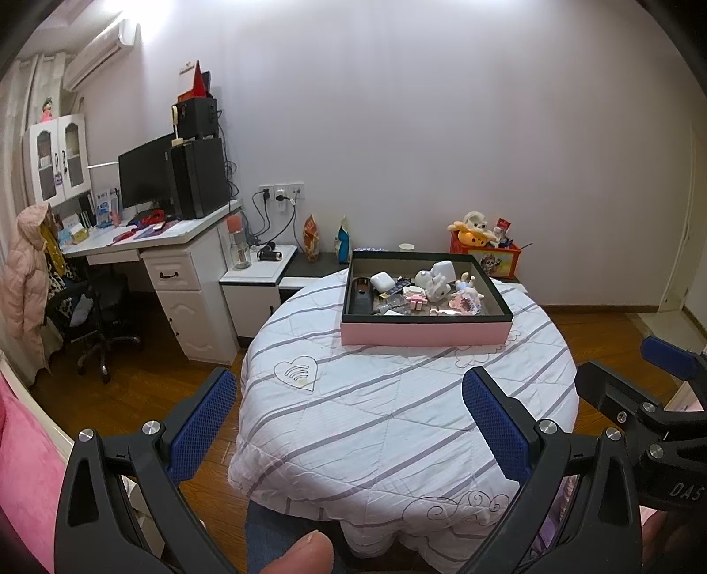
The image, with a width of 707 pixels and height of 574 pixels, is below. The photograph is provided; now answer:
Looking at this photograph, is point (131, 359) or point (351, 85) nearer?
point (351, 85)

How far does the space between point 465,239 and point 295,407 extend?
107.4cm

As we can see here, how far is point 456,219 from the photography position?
1.33 meters

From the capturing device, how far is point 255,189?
1.34 m

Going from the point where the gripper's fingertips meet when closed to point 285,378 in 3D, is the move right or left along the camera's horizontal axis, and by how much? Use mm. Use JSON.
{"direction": "left", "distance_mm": 88}

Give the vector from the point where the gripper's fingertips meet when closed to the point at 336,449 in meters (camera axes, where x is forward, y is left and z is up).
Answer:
(0.142, 0.012, -0.147)

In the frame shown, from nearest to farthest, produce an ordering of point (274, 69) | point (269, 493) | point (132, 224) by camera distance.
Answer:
point (269, 493)
point (274, 69)
point (132, 224)

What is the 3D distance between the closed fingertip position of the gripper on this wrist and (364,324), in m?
0.28

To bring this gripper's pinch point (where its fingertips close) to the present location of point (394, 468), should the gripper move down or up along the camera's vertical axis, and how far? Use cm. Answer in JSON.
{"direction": "down", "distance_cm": 16.0}

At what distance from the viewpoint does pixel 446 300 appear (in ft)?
1.70

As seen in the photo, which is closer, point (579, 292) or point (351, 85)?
point (351, 85)

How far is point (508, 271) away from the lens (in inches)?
46.68

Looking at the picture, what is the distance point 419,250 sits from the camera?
4.735 feet

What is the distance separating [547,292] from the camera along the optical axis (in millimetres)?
1475

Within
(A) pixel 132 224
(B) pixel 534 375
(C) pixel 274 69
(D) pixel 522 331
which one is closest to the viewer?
(B) pixel 534 375

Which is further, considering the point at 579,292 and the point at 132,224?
the point at 579,292

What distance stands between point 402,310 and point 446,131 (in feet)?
3.57

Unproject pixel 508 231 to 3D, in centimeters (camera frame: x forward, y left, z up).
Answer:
(131.2, -90.4, 33.3)

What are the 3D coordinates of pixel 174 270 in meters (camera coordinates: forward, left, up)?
(0.995, 0.735, 0.088)

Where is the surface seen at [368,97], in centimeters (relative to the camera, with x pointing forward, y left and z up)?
(105.2, -10.0, 91.1)

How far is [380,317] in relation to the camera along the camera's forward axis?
0.40m

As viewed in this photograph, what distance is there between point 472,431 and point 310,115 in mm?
1367

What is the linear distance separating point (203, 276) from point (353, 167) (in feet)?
2.84

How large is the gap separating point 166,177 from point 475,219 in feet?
5.26

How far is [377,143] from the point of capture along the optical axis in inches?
46.10

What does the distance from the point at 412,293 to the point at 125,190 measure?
1.76 m

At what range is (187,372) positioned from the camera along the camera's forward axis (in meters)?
1.23
